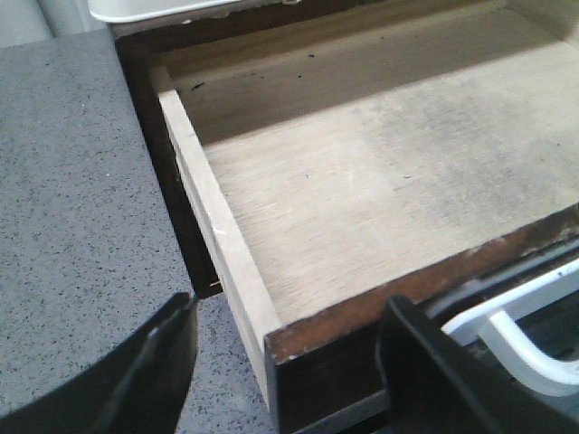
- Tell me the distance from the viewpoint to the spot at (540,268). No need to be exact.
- Depth: 0.15 meters.
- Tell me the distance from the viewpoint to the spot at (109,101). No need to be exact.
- 0.53 meters from the camera.
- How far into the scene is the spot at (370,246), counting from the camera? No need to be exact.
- It's about 0.23 meters away.
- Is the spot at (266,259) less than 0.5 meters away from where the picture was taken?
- yes
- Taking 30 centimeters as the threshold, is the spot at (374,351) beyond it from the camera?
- no
